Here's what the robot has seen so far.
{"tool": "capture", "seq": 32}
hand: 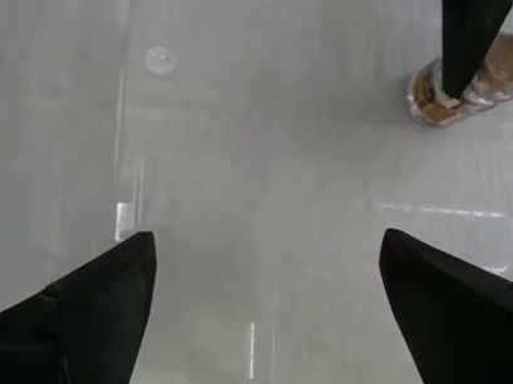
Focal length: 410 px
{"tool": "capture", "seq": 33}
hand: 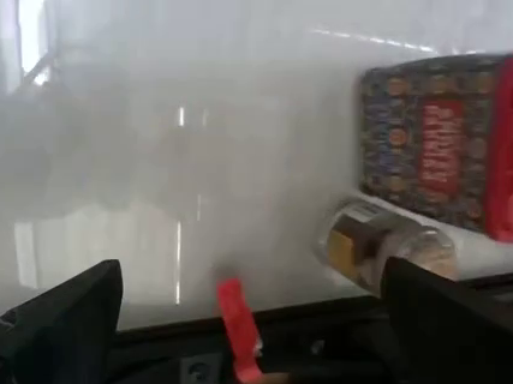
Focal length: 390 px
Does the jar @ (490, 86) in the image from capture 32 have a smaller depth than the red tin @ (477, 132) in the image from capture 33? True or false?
false
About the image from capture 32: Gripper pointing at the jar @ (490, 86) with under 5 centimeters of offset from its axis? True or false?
false
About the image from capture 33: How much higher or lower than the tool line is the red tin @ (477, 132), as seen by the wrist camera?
3.4 centimeters up
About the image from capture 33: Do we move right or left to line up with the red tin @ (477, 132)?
right
